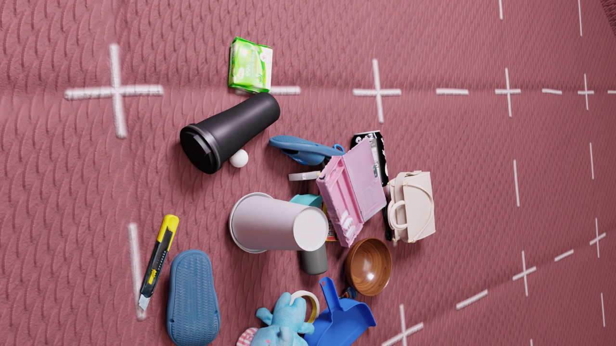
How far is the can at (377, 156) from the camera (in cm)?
115.7
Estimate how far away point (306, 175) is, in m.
1.032
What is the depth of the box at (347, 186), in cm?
106.6
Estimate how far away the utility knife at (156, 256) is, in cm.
85.0
